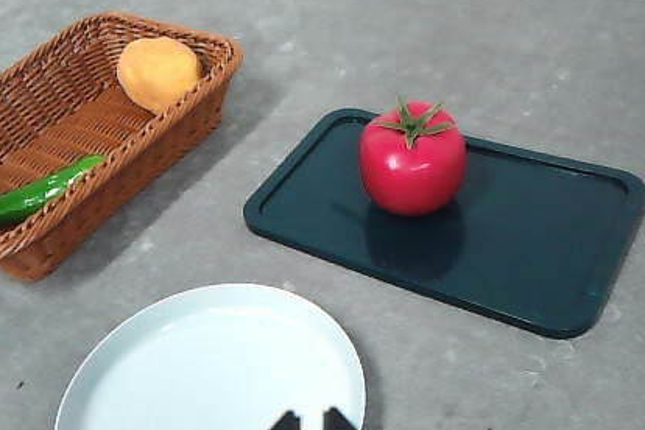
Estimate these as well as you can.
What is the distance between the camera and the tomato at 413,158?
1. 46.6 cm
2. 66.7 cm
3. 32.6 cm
1.
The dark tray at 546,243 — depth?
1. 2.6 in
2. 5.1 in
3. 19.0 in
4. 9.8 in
3.
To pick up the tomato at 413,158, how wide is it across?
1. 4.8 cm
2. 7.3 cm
2.
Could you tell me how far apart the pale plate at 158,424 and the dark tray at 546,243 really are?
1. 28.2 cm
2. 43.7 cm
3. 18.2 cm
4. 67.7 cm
1.
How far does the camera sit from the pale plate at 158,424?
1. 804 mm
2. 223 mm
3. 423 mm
3.
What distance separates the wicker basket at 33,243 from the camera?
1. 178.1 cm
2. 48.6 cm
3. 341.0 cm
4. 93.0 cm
2.
